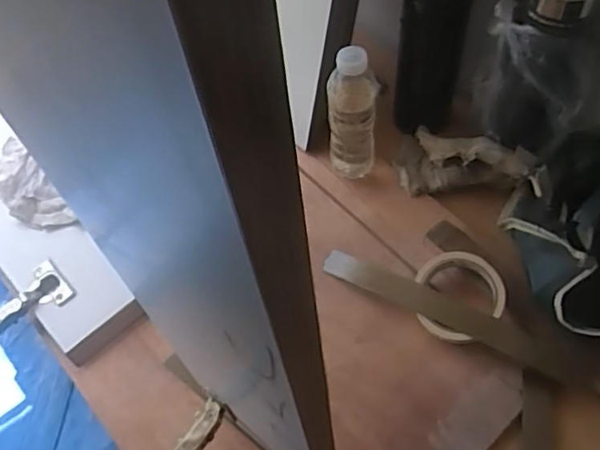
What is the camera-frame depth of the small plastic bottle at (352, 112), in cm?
69.5
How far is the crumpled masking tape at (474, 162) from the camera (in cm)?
73.5
